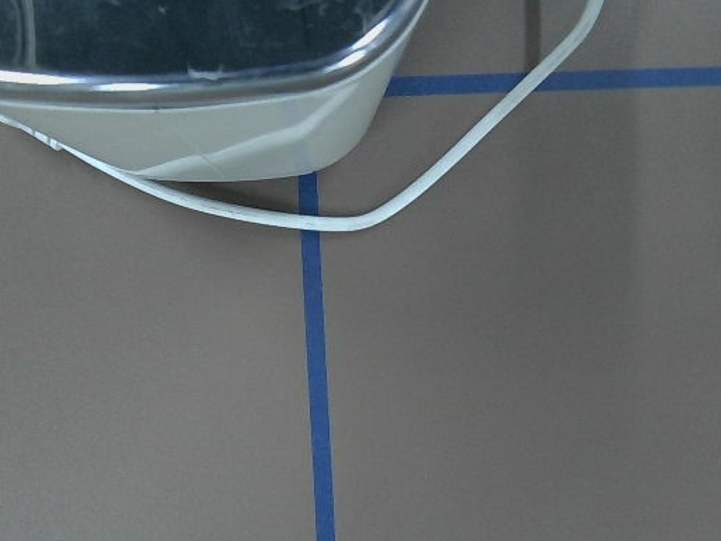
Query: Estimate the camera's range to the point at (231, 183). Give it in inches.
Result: 13.4
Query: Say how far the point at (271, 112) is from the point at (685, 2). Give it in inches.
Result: 11.1
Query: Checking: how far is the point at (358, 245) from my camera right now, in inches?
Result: 13.6
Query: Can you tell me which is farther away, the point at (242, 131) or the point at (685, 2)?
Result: point at (685, 2)
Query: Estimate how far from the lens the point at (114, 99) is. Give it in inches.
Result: 6.4
